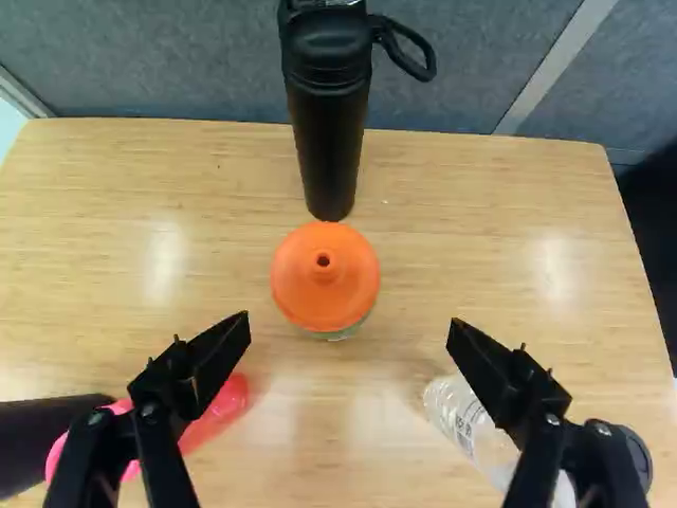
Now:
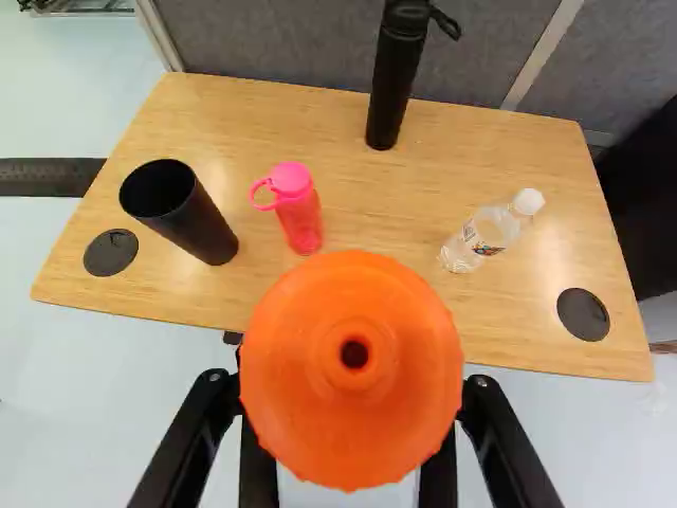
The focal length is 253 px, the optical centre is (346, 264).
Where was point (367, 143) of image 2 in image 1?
[311, 213]
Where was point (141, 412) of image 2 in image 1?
hidden
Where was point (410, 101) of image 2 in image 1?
[368, 134]
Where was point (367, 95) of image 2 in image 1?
hidden
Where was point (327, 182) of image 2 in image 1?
[256, 287]
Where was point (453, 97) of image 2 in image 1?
[431, 120]
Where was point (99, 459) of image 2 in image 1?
out of view
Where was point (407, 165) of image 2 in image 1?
[372, 243]
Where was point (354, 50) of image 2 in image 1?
[279, 68]
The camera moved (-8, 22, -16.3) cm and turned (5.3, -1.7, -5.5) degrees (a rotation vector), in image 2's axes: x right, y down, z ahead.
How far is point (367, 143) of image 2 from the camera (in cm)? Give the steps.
Same point in image 1: (311, 213)
Lens distortion: small
Corrected for the turn = (311, 213) rotated by (-5.3, 1.7, 5.5) degrees = (323, 234)
Shift in y = 234 - 143 = 91 px
Pixels from centre = 234 - 264 = -30 px
Depth = (focal length * move down - pixels from centre * move ahead) / shift = (253 * 22 - (-30) * (-16.3)) / 91 = (5566 - 489) / 91 = 5077 / 91 = 55.8 cm
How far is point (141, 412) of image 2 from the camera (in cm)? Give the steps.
Same point in image 1: hidden, so can't triangulate
Depth by eye: about 94.0 cm
